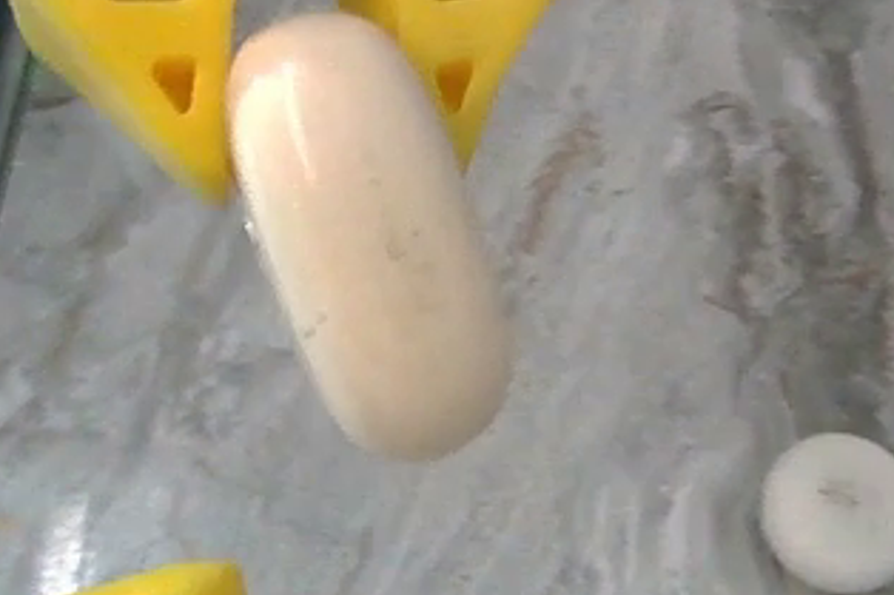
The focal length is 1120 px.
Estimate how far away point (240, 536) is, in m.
0.336
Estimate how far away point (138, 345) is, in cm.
37.1
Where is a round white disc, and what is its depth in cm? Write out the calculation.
Location: (844, 508)
Opposite edges: (841, 434), (841, 593)
Apparent size = 593 − 434 = 159 px
Actual size ≈ 4.7 cm
Depth = focal length × actual size / apparent size = 1120 × 4.7 / 159 = 33.1 cm
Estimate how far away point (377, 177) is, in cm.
11.6
